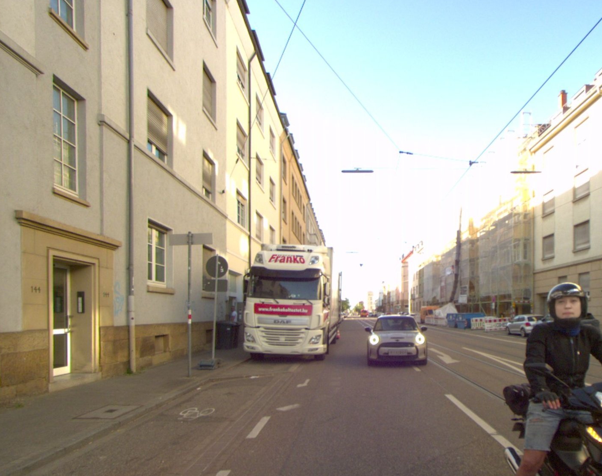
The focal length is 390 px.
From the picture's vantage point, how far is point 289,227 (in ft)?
113

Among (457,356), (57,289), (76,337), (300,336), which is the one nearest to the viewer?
(76,337)

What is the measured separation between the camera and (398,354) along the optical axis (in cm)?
971

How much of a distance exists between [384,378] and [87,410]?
5981mm

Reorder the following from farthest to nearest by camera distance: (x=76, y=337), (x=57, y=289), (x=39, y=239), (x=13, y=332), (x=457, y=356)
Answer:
(x=457, y=356) → (x=57, y=289) → (x=76, y=337) → (x=39, y=239) → (x=13, y=332)

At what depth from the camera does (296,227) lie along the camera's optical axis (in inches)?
1544

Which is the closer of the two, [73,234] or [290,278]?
[73,234]

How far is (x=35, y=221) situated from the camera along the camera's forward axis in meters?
7.62

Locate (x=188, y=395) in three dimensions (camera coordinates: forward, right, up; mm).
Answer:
(7520, -2116, -3046)

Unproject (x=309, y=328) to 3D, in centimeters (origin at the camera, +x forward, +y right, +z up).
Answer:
(1132, 33, -268)

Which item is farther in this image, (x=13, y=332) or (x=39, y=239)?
(x=39, y=239)

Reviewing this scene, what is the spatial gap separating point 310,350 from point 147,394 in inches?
188

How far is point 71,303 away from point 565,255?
27.5 metres

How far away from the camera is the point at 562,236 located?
24892 mm

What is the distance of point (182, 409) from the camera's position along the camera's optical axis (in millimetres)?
6757

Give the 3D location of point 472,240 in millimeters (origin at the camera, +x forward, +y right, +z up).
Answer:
(40643, 18928, -106)

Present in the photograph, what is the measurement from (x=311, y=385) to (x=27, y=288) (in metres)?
5.36

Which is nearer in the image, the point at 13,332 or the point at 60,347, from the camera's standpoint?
the point at 13,332

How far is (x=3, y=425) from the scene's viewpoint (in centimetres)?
579

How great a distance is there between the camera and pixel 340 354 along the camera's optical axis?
1473cm

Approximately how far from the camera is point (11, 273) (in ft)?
22.7

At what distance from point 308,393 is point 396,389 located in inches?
74.3

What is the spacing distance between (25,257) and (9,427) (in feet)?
9.10
